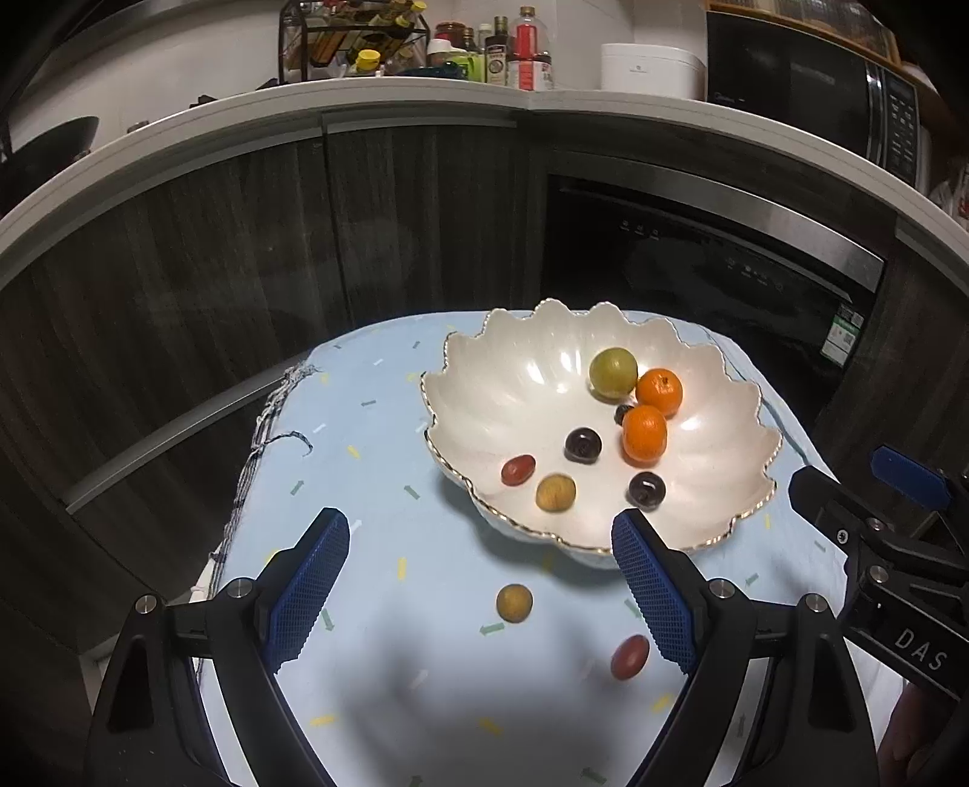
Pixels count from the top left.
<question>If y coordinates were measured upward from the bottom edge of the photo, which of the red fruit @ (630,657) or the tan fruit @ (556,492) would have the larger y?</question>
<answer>The tan fruit</answer>
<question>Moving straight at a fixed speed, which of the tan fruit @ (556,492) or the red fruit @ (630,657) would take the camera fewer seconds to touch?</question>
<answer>The red fruit</answer>
